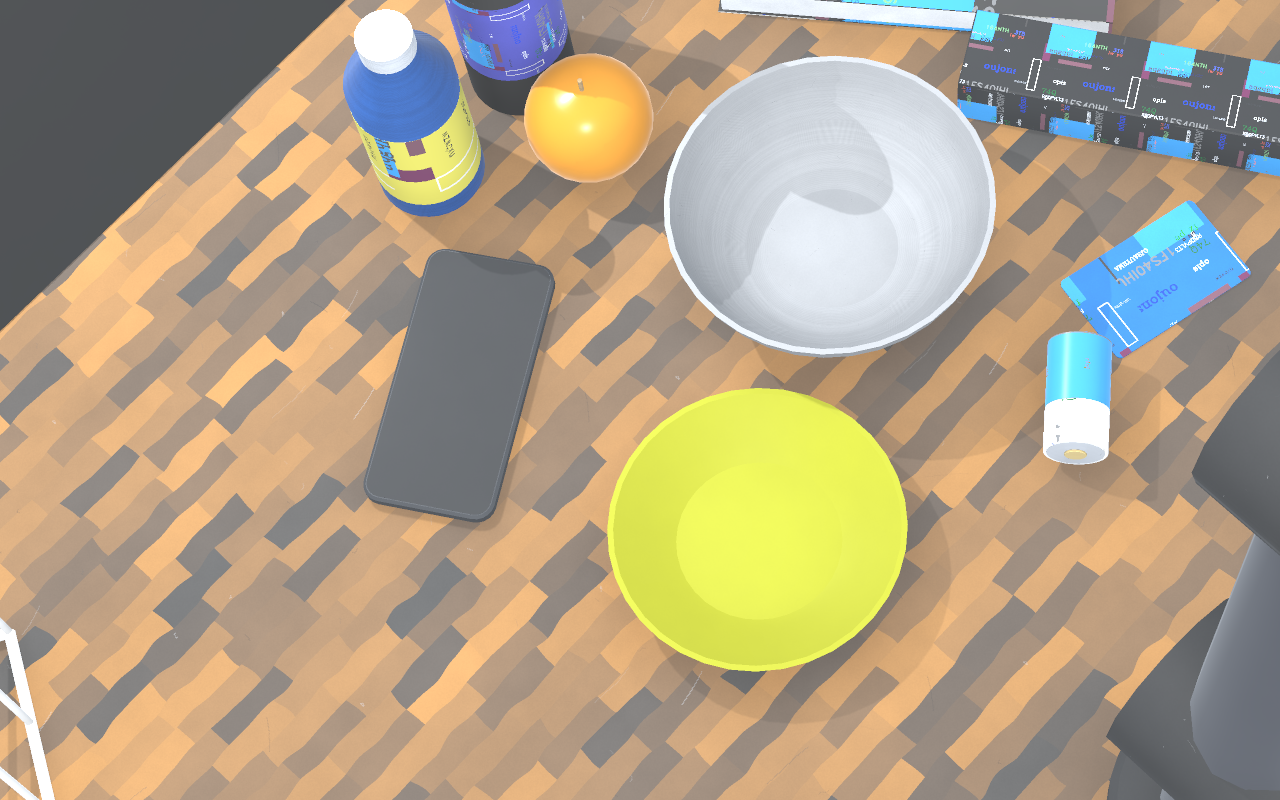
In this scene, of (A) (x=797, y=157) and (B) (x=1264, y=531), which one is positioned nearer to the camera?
(B) (x=1264, y=531)

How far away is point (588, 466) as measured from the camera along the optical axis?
1478mm

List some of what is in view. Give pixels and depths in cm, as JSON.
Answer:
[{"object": "bottle", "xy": [412, 116], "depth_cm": 144.5}, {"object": "battery", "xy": [1077, 398], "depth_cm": 143.0}]

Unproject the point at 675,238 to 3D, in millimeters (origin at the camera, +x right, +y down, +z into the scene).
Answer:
(18, -84, 1461)

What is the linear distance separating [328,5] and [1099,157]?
2.559 ft

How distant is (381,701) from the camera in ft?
4.725

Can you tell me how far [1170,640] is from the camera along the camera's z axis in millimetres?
1412

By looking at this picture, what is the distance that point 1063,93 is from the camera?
4.891 feet

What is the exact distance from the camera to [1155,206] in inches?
59.16

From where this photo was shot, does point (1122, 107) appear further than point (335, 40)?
No

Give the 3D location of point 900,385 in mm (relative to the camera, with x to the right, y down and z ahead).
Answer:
(137, -8, 1478)

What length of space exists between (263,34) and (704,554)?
2.530ft

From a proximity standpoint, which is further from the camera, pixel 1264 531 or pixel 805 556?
pixel 805 556

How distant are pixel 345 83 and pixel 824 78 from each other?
25.4 centimetres

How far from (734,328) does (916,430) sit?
0.374 ft

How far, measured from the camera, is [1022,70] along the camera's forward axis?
1.498m

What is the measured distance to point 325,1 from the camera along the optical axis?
210.2 cm

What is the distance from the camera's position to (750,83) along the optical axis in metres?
1.489
